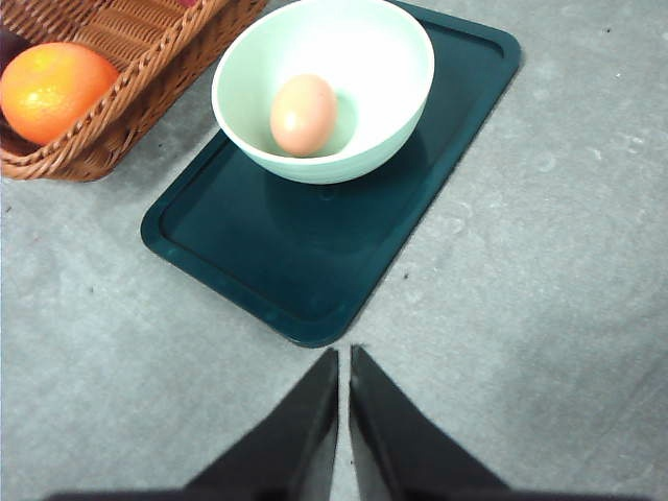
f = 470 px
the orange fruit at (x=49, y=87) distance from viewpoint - 0.299 m.
